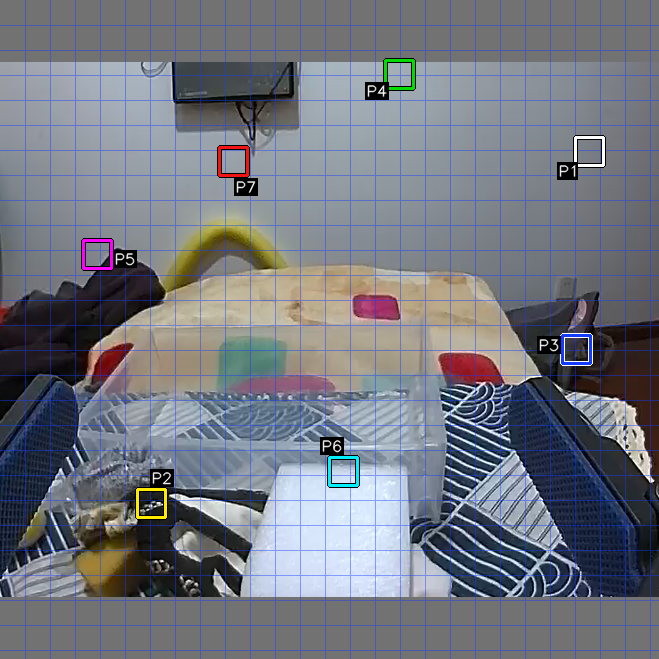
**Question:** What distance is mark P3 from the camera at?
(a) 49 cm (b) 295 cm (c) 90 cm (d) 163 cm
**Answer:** d

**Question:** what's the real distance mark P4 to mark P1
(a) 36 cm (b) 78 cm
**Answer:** b

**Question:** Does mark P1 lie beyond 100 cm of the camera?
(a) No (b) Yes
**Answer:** b

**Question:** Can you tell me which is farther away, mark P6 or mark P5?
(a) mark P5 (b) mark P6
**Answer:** a

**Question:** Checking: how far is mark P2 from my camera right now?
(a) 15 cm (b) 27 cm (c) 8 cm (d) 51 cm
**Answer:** b

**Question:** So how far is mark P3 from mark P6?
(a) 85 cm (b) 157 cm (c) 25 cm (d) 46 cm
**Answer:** b

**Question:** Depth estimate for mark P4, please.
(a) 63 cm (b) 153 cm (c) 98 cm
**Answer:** b

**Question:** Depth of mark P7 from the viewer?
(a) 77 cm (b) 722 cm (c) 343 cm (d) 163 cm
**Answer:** d

